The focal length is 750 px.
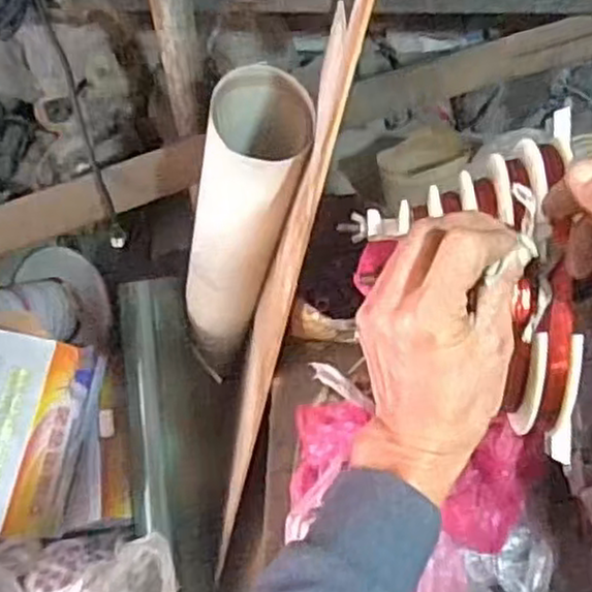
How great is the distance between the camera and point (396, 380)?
0.391 m

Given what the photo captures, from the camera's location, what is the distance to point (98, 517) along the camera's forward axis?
1.153 metres

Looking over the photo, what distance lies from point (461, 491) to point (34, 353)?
65.8cm

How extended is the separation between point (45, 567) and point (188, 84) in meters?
0.718

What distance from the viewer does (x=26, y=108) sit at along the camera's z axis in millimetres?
1269

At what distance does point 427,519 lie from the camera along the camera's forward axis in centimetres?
38.8

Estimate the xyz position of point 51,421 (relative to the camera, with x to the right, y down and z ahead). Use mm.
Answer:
(-342, 174, 1100)

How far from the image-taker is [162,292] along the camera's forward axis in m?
1.147

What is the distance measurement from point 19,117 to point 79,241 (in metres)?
0.267

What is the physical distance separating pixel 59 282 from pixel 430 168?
742 millimetres

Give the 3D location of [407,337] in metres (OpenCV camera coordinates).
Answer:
(0.056, 0.020, 0.370)

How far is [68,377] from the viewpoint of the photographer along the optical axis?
1.137m

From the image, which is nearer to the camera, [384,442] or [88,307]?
[384,442]

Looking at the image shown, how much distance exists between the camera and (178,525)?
3.841 feet

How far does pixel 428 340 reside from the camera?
0.365m

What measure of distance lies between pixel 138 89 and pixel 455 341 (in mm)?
1015

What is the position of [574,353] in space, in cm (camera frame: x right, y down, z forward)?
(16.0, 3.3, 42.0)

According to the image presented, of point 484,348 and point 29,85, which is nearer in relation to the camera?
point 484,348

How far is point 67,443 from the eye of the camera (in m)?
1.125

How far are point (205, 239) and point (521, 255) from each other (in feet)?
1.975

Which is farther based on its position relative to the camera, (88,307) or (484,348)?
(88,307)
